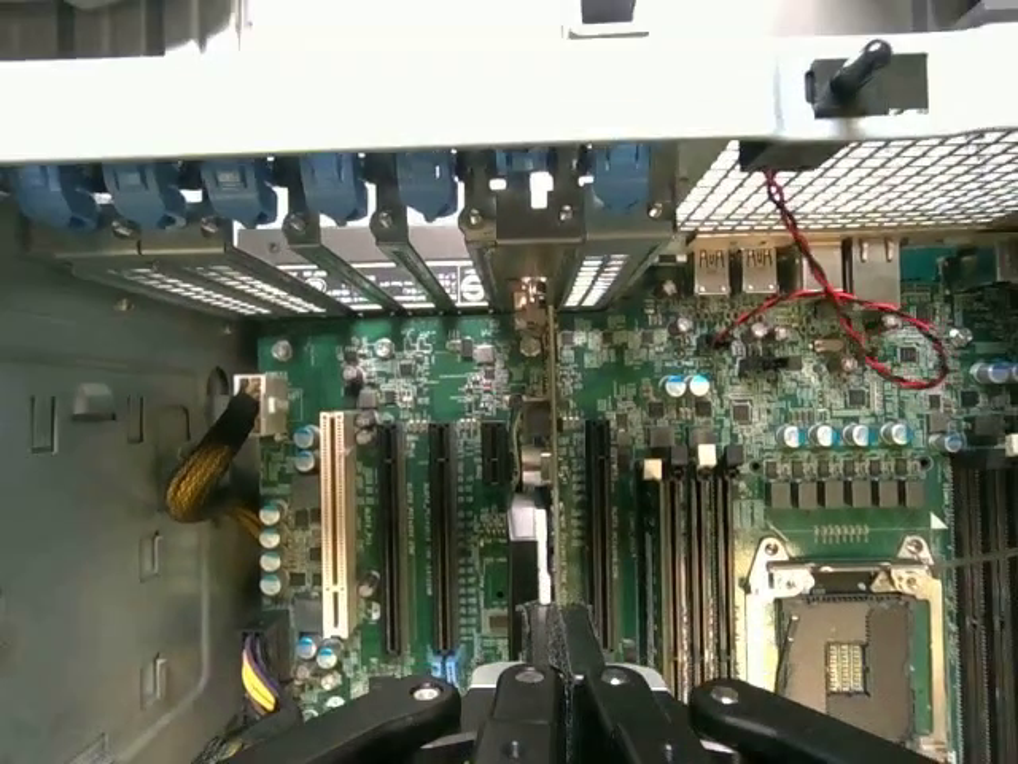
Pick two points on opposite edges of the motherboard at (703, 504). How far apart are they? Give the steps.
Real span ≈ 28.3 cm
Edges: (264, 504), (985, 504)
Span in pixels = 985 − 264 = 721 px
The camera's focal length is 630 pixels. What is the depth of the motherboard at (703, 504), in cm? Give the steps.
Depth = focal length × real span / span in pixels = 630 × 28.3 / 721 = 24.7 cm
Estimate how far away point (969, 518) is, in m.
0.24
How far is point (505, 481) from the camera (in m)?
0.25
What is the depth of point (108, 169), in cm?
12.8
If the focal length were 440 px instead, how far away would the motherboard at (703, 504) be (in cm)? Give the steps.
Depth = focal length × real span / span in pixels = 440 × 28.3 / 721 = 17.3 cm
